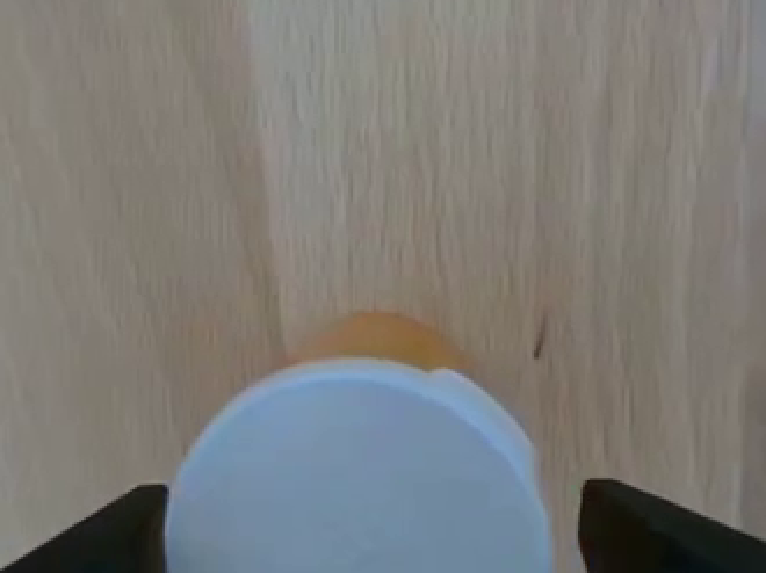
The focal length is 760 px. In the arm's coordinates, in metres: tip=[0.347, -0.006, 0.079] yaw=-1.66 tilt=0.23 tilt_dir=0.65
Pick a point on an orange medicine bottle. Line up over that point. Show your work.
Orange medicine bottle: pixel (358, 548)
Going straight down, the gripper lands at: (385, 523)
Gap right in the image: about -0.002 m
Gap up in the image: about 0.006 m (as if seen from straight overhead; perspective puts the point's pixel below the landing spot)
Image right, in the arm's axes = (cos(yaw), sin(yaw)) = (cos(-1.66), sin(-1.66)) = (-0.089, -0.996)
Image up, in the arm's axes = (-sin(yaw), cos(yaw)) = (0.996, -0.089)
Move = gap right * image right + gap up * image up = -0.002 * (-0.089, -0.996) + 0.006 * (0.996, -0.089) = (0.006, 0.001) m
New position = tip + move = (0.347, -0.006) + (0.006, 0.001) = (0.353, -0.005) m
Length of the move = sqrt(0.006^2 + 0.001^2) = 0.006 m
Lined up already (within 0.02 m)? 0.006 < 0.02, so yes
